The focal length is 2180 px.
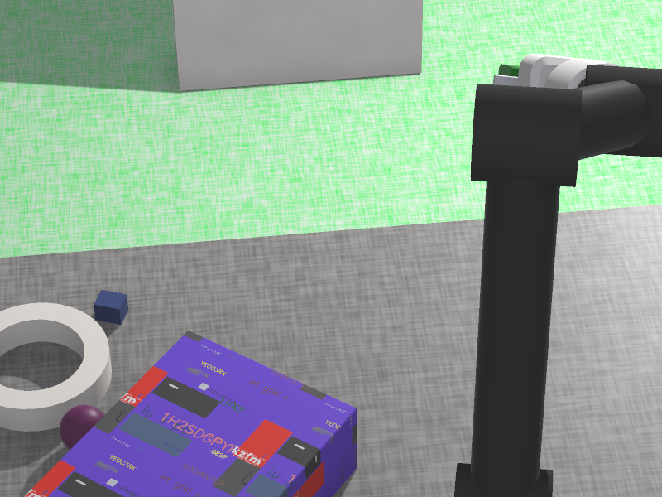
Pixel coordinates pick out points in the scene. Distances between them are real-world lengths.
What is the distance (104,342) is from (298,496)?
22.8 centimetres

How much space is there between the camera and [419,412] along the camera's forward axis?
5.334 feet

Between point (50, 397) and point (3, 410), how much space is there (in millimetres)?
35

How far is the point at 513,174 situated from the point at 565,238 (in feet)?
1.873

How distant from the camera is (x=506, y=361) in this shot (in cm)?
125.9

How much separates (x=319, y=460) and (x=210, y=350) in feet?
0.419

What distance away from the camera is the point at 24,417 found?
5.270ft

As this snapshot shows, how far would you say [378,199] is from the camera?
9.412 ft

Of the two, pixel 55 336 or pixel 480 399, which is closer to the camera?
pixel 480 399

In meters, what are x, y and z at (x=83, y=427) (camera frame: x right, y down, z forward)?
(-0.179, 0.130, 1.574)

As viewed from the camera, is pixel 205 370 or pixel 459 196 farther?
pixel 459 196

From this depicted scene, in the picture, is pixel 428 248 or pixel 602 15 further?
pixel 602 15

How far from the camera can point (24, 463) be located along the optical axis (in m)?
1.593

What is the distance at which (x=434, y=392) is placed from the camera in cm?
164.1

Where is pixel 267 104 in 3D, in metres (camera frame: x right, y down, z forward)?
(-0.088, -0.199, 3.019)

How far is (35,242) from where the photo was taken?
2.814m

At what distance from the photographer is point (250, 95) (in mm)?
3034
